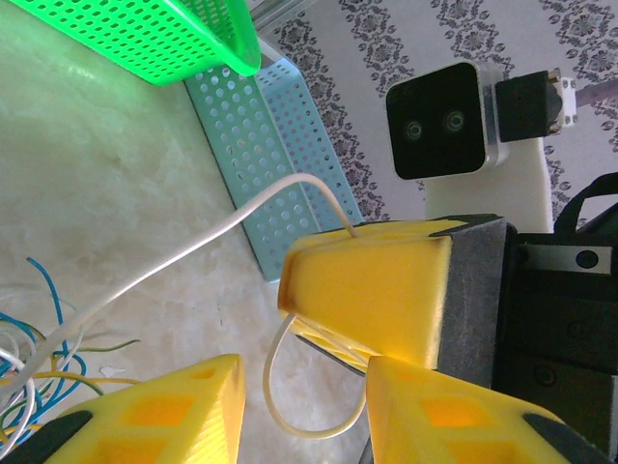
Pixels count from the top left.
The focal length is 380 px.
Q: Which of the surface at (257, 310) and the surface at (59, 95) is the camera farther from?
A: the surface at (257, 310)
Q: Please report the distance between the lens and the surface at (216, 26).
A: about 38.4cm
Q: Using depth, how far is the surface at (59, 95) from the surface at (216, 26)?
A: about 18.8cm
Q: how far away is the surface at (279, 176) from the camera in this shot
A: about 38.8cm
